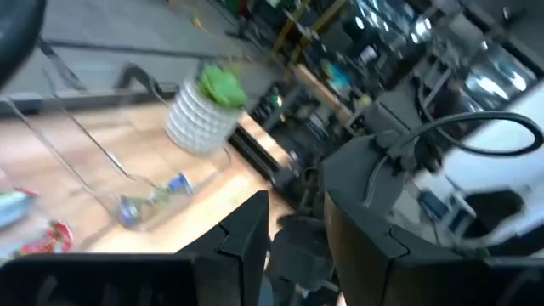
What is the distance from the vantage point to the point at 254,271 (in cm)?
7.4

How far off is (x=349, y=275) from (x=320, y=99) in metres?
1.910

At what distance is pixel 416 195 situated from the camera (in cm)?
335.9

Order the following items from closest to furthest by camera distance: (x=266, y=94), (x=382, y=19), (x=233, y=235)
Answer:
(x=233, y=235) < (x=266, y=94) < (x=382, y=19)

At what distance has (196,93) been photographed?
51.4 centimetres

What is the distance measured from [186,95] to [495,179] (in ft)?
12.620

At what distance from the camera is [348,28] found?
4.065 meters

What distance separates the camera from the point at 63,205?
35.1 centimetres

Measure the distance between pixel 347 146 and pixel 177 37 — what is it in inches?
140.54

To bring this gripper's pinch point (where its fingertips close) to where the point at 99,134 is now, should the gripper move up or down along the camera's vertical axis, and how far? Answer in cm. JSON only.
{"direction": "up", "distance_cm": 5.5}

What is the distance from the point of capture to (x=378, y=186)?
0.221 m

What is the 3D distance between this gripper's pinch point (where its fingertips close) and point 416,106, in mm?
286

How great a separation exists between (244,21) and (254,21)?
246mm

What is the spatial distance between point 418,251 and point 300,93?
2152 millimetres

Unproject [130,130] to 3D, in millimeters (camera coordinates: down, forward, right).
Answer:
(-47, 513, -269)

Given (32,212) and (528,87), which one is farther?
(528,87)

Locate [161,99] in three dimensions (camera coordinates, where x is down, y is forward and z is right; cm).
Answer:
(-12.8, 62.9, -25.9)

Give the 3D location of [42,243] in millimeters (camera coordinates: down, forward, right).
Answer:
(91, 282, -240)

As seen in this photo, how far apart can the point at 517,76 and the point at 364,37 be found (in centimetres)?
189.9

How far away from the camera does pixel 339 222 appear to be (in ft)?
0.285

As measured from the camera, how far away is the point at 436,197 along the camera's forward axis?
10.537 ft

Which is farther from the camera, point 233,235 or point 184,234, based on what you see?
point 184,234

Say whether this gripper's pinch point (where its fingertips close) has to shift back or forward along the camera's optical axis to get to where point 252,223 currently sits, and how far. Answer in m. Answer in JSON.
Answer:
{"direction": "back", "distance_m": 0.034}

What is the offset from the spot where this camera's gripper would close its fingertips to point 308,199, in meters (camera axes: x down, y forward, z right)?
(0.028, 0.187, 0.027)

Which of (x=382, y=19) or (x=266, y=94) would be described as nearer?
(x=266, y=94)

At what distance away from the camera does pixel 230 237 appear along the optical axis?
0.221 ft

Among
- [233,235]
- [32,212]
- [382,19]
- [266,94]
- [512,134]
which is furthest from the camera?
[382,19]
